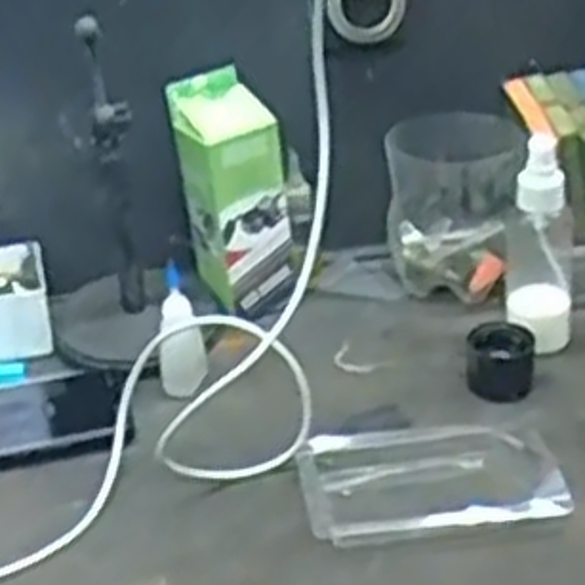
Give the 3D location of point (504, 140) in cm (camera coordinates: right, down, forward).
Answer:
(14.0, -10.1, 84.9)

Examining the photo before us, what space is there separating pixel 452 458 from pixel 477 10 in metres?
0.315

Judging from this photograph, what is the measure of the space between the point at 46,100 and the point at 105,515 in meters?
0.294

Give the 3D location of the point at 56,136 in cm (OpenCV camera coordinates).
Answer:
(-15.8, -10.4, 84.2)

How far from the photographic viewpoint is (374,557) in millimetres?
634

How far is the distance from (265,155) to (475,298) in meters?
0.174

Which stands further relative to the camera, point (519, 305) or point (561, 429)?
point (519, 305)

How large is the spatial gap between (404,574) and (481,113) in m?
0.367

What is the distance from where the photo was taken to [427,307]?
2.824 feet

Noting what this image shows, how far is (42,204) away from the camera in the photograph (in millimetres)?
861

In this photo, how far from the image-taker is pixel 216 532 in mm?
669

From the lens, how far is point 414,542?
24.91 inches

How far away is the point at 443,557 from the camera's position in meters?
0.624

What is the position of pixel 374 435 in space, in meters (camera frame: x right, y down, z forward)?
(0.048, 0.083, 0.729)

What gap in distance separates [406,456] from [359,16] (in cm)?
28.4

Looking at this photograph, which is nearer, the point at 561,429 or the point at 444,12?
the point at 561,429

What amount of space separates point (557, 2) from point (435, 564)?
410 millimetres

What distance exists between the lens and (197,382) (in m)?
0.807

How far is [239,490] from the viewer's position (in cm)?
69.8

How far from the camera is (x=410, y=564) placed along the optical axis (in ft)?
2.055
